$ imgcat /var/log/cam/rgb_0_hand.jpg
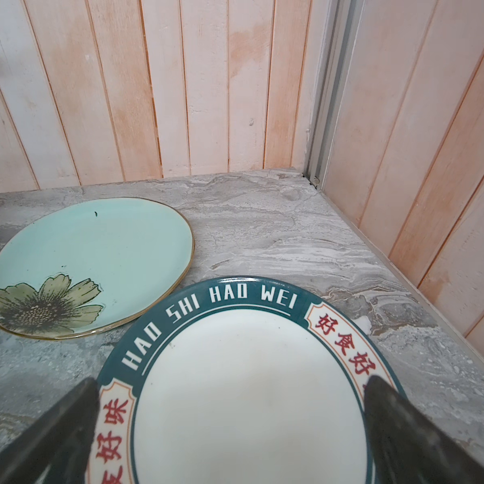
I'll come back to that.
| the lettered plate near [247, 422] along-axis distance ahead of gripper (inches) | 1.9 |
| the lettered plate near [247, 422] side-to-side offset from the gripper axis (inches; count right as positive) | +0.5 |
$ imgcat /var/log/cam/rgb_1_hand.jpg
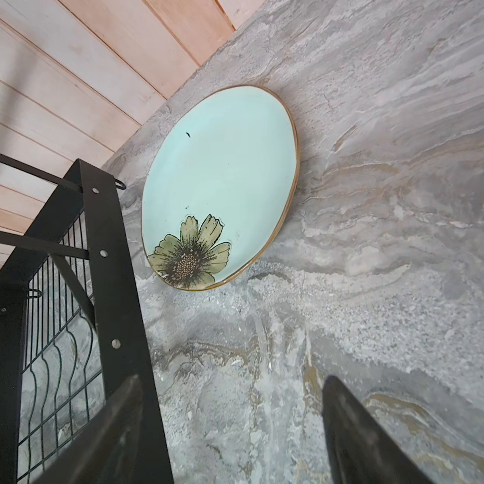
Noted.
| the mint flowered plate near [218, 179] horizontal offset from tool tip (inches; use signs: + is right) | -0.4 |
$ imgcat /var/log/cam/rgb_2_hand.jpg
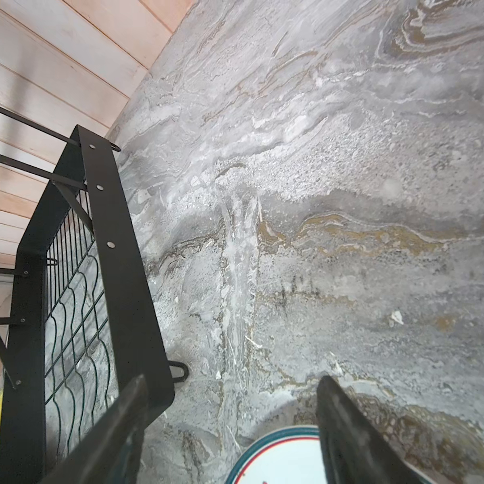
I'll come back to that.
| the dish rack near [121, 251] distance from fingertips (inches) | 8.9 |
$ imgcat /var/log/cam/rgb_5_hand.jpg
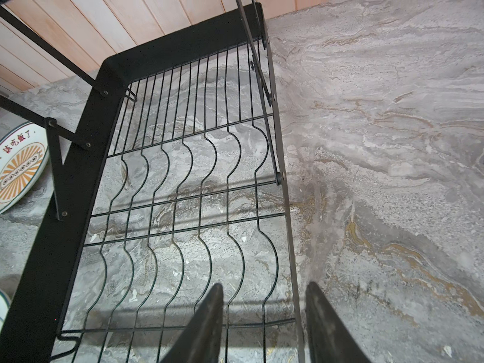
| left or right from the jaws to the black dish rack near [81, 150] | left |
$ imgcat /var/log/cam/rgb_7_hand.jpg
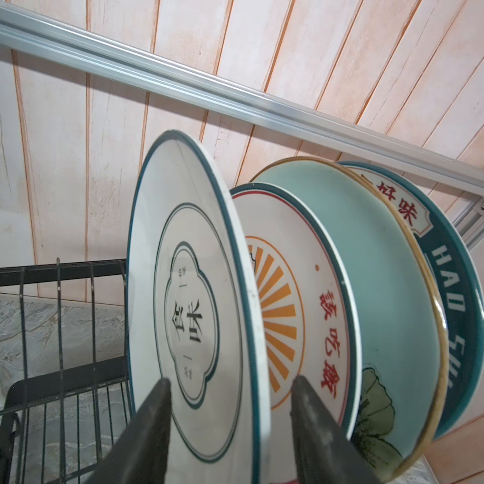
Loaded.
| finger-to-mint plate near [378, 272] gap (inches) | 3.7 |
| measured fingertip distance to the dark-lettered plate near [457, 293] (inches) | 5.4 |
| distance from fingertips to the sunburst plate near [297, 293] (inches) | 3.0 |
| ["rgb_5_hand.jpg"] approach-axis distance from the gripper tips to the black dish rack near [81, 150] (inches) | 8.5 |
